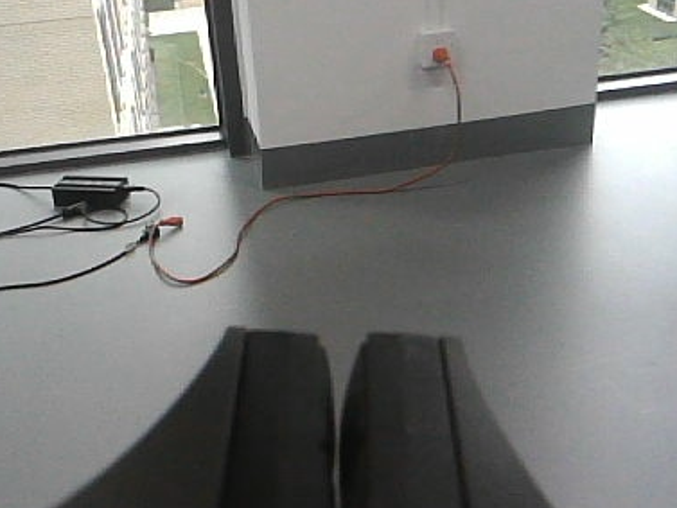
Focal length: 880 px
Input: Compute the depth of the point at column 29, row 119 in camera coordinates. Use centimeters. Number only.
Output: 246.4
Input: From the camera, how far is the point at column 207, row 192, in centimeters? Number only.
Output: 228.0
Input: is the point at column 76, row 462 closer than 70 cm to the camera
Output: No.
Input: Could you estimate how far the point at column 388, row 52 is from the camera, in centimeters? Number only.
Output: 219.2
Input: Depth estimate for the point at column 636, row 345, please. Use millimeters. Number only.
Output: 1604
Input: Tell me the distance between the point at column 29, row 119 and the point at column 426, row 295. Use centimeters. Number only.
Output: 132.9
